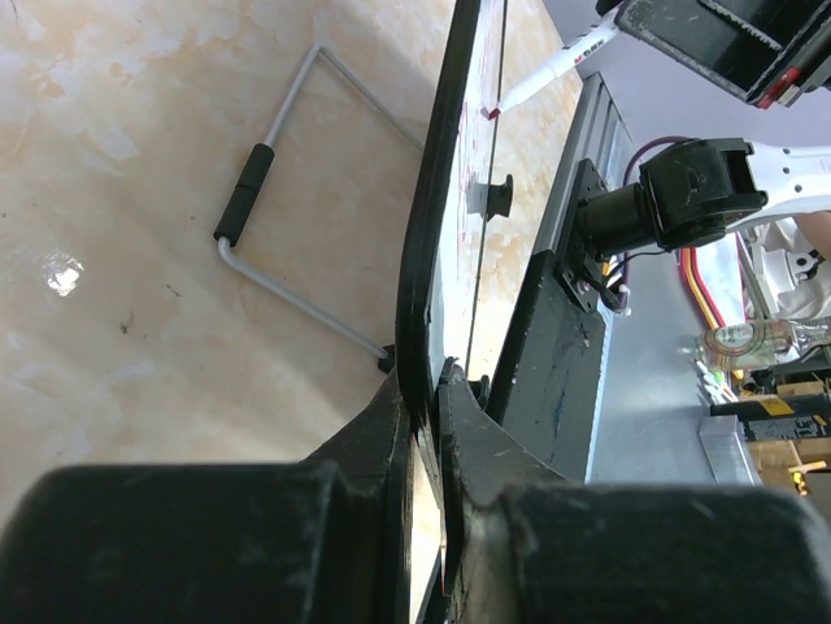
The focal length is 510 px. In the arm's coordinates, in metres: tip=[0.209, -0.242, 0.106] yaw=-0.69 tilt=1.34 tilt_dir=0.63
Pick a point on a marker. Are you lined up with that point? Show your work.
Marker: pixel (601, 33)
Where the gripper would land if lowered straight down: (257, 415)
Gap right in the image ≈ 0.069 m
Gap up in the image ≈ 0.162 m
Image right, in the arm's axes = (cos(yaw), sin(yaw)) = (cos(-0.69), sin(-0.69)) = (0.771, -0.637)
Image up, in the arm's axes = (-sin(yaw), cos(yaw)) = (0.637, 0.771)
Move = gap right * image right + gap up * image up = 0.069 * (0.771, -0.637) + 0.162 * (0.637, 0.771) = (0.156, 0.081) m
New position = tip + move = (0.209, -0.242) + (0.156, 0.081) = (0.365, -0.161) m
Distance to move = sqrt(0.156^2 + 0.081^2) = 0.176 m
Lined up (within 0.02 m)? 0.176 >= 0.02, so no
